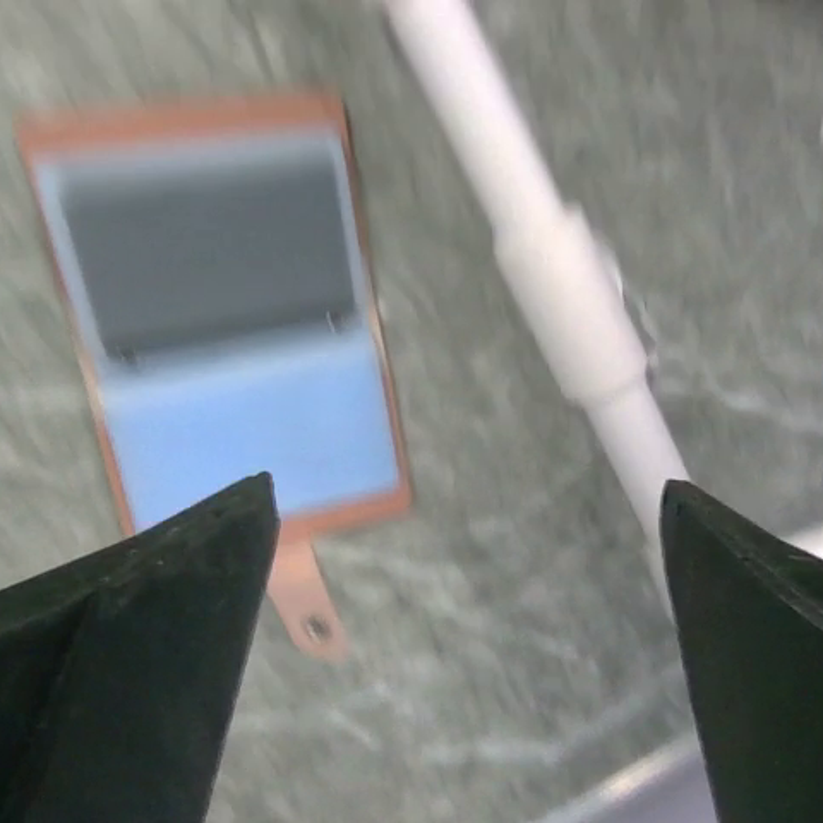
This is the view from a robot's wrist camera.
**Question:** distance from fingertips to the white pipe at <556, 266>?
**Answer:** 11.8 centimeters.

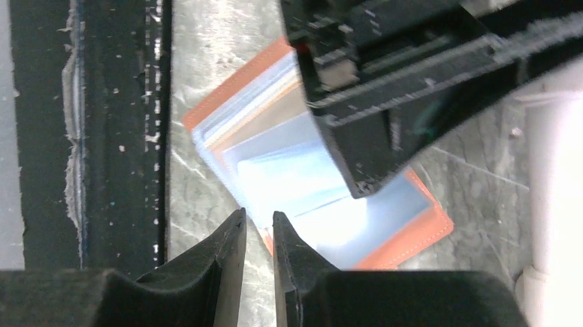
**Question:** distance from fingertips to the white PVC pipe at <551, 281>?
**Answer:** 14.4 centimeters.

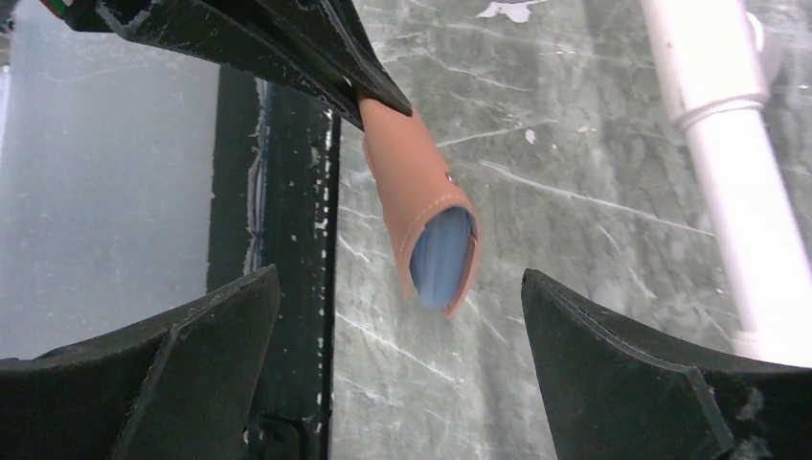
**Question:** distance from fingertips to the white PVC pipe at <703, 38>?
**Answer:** 15.0 centimeters.

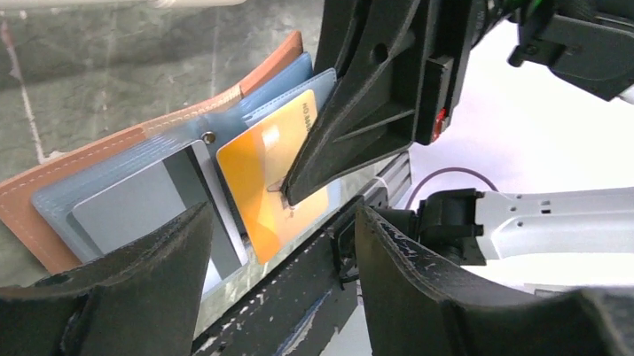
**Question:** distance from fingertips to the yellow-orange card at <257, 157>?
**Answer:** 2.8 centimeters.

